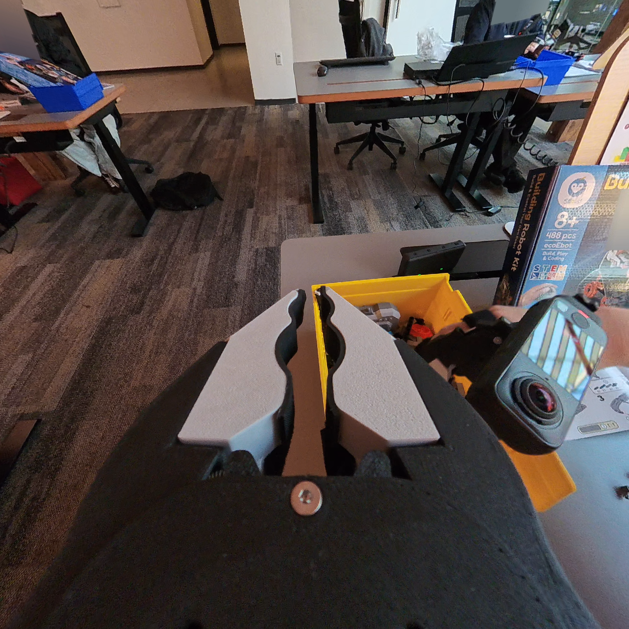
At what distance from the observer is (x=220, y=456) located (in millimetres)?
62

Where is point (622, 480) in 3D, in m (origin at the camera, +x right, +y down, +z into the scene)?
(0.372, 0.201, 0.319)

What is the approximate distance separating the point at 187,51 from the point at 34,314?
237.24 inches

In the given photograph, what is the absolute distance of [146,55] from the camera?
4836mm

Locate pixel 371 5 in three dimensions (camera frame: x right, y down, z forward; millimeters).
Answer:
(654, -3514, 3004)

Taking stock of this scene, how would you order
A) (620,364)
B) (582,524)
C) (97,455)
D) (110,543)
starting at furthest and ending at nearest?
(97,455) > (582,524) > (620,364) > (110,543)

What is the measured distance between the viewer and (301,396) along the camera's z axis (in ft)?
1.297

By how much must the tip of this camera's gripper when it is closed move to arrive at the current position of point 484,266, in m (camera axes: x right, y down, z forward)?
(0.359, -0.086, 0.403)

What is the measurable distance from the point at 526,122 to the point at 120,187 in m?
3.059

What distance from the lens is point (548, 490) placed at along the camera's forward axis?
0.836 ft

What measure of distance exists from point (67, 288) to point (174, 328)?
2.647 feet

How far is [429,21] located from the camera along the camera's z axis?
313.4 cm

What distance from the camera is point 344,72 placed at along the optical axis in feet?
4.887

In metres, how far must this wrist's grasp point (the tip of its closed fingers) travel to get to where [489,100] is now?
1.882

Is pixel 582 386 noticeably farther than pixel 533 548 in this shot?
Yes

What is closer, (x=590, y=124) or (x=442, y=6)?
(x=590, y=124)

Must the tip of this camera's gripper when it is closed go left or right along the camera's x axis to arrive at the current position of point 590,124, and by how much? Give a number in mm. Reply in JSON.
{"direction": "right", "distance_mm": 400}

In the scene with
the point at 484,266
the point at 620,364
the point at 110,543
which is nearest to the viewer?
the point at 110,543

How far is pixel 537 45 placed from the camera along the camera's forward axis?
56.67 inches

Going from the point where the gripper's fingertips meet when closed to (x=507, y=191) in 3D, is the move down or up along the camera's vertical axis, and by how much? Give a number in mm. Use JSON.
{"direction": "up", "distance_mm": 951}

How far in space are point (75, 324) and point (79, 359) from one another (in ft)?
0.836

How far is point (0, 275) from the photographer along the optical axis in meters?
1.662

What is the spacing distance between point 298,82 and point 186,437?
1.828 m

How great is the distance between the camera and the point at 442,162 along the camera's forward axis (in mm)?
2426

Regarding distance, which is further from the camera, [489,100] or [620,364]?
[489,100]

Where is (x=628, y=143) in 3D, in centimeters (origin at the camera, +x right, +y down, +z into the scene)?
(46.8, -25.4, 39.3)

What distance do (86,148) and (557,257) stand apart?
2829 millimetres
